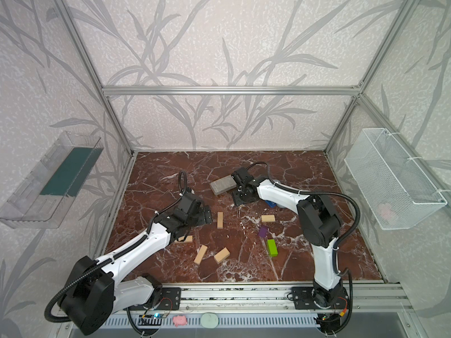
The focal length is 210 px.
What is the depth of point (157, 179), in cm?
111.0
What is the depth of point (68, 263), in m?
0.782
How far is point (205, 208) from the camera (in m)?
0.784
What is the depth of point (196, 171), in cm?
114.2
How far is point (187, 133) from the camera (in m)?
1.191
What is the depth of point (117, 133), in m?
1.132
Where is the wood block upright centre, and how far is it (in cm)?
(220, 223), 94.0 cm
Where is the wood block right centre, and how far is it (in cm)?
(265, 218), 95.8 cm
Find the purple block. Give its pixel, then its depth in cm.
(263, 231), 91.6 cm
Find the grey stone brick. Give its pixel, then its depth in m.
(228, 182), 1.054 m
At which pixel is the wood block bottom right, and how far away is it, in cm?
(225, 253), 83.8 cm
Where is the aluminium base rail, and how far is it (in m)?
(224, 299), 0.763 m
